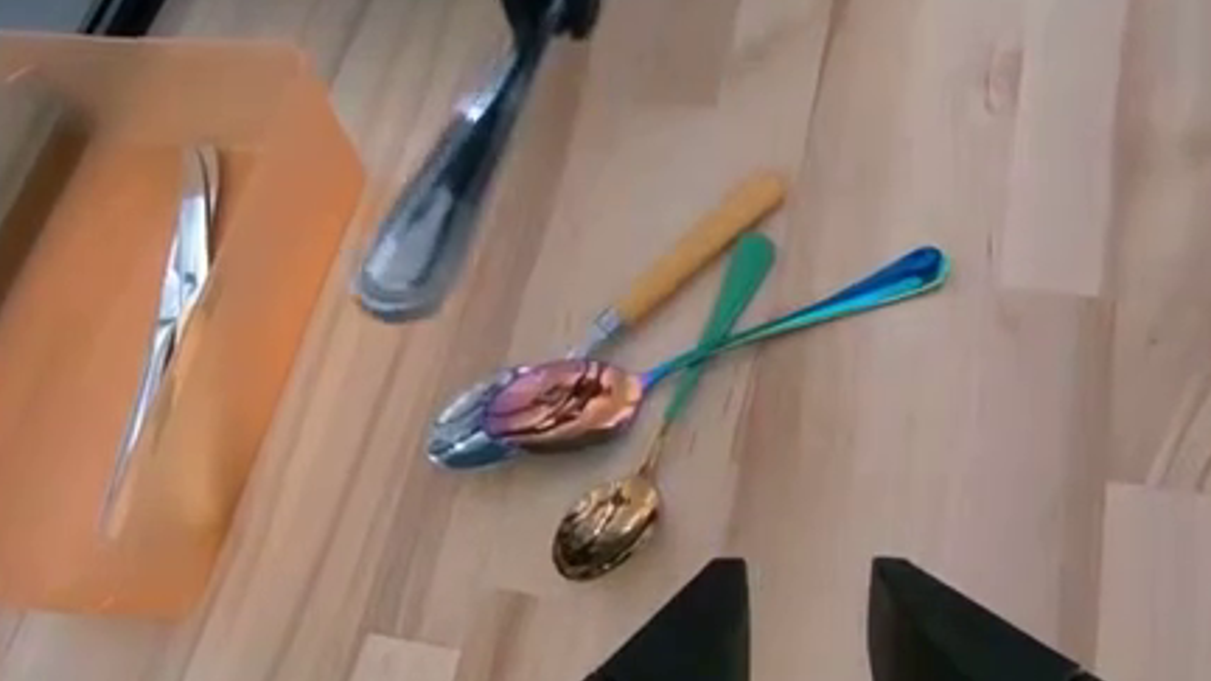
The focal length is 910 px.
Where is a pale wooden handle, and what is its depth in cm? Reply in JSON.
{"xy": [755, 200], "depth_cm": 40.8}
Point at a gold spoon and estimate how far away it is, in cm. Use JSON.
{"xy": [604, 528], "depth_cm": 34.3}
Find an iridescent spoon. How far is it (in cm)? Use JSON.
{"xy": [567, 402], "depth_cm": 36.2}
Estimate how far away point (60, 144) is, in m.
0.47
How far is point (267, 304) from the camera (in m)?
0.39
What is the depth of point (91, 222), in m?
0.46
